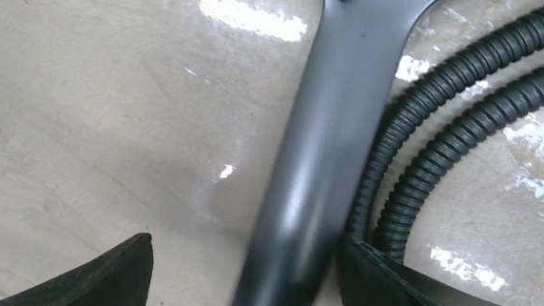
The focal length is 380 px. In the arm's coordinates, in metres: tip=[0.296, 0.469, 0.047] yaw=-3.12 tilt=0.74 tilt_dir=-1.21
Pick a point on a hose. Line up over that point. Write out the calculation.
Hose: pixel (519, 38)
Going straight down, the gripper lands at: (243, 241)
Error right in the picture ≈ 0.093 m
Error up in the picture ≈ 0.074 m
Picture right, in the arm's axes = (cos(yaw), sin(yaw)) = (cos(-3.12), sin(-3.12)) = (-1.000, -0.022)
Picture up, in the arm's axes = (-sin(yaw), cos(yaw)) = (0.022, -1.000)
Move = error right · picture right + error up · picture up = 0.093 · (-1.000, -0.022) + 0.074 · (0.022, -1.000) = (-0.091, -0.076) m
Target = tip + move = (0.296, 0.469) + (-0.091, -0.076) = (0.205, 0.393) m
Distance to move = √((-0.091)² + (-0.076)²) = 0.119 m
Lined up already (within 0.02 m)? 0.119 ≥ 0.02, so no
